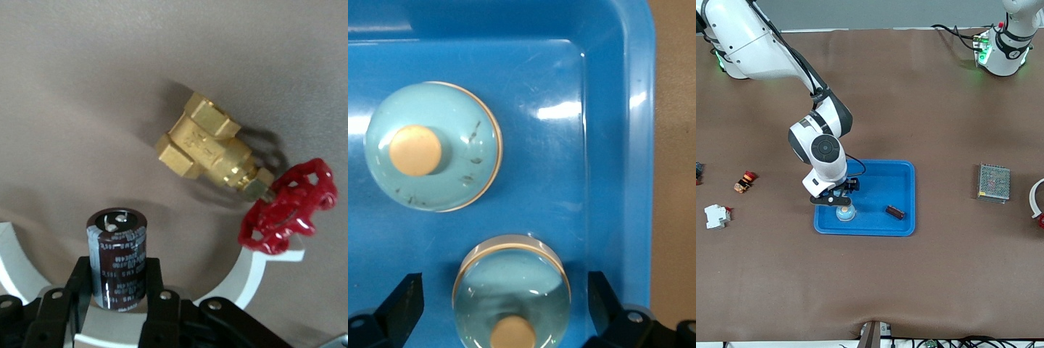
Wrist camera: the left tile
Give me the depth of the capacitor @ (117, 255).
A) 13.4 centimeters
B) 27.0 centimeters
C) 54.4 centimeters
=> A) 13.4 centimeters
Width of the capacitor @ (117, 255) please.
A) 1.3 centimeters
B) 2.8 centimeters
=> B) 2.8 centimeters
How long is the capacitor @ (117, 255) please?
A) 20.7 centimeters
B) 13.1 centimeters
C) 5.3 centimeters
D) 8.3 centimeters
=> C) 5.3 centimeters
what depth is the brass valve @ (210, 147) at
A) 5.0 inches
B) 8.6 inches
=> A) 5.0 inches
